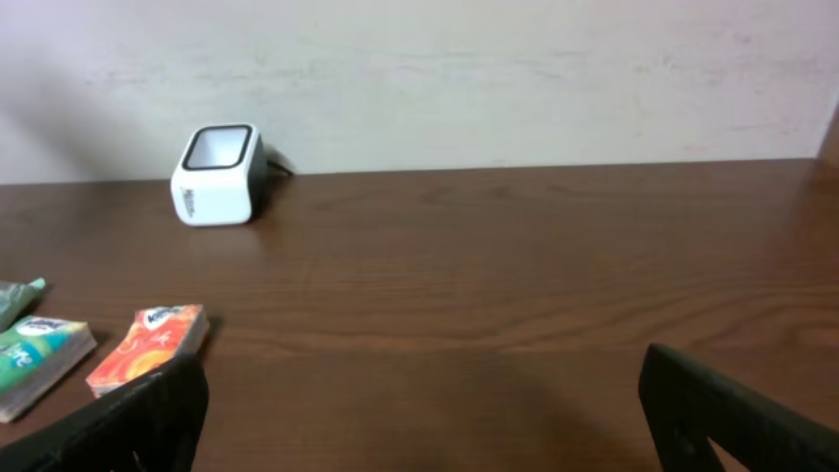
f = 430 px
<question>Estimate the distance from the camera to the white barcode scanner. No need to be exact.</question>
<answer>Relative to the camera, the white barcode scanner sits at a depth of 47 centimeters.</answer>
<question>How far apart sideways are the gripper tips and the white barcode scanner, and in what direction? No need to be exact.</question>
<answer>Centering the tool tip on the white barcode scanner calls for a sideways translation of 22 centimeters to the left.</answer>
